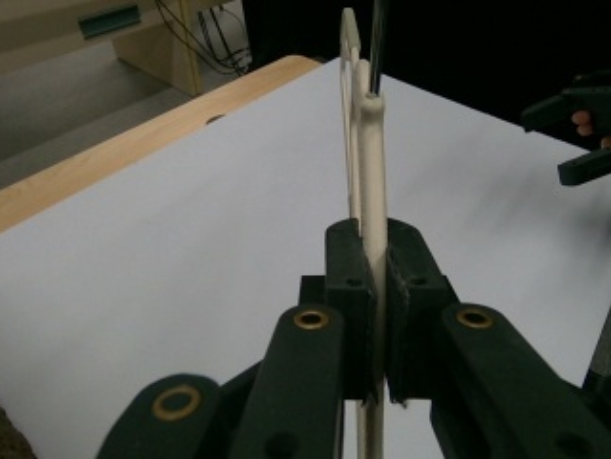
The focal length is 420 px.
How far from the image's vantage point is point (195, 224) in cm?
42.8

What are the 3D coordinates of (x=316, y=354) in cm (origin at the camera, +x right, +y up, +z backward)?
(0.2, -1.9, -6.3)

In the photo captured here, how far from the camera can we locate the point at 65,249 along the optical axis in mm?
405

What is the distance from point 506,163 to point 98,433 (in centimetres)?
49.6

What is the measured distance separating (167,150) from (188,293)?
0.720 ft

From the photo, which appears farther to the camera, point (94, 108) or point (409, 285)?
point (94, 108)

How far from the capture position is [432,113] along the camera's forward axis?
1.897 feet

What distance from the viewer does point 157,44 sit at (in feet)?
5.645

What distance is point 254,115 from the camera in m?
0.570

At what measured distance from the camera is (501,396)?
5.2cm

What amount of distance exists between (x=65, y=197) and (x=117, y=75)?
1633mm

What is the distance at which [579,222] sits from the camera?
1.404 feet

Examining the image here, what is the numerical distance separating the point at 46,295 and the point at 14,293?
0.028 metres

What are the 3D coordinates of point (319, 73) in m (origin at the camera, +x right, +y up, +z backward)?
(0.024, 0.248, -0.658)

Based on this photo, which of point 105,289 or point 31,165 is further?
point 31,165

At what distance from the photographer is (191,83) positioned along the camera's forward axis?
1717 mm

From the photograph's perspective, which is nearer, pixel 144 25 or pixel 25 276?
pixel 25 276

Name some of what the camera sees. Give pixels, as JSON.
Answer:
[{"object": "hanger", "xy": [367, 144]}]
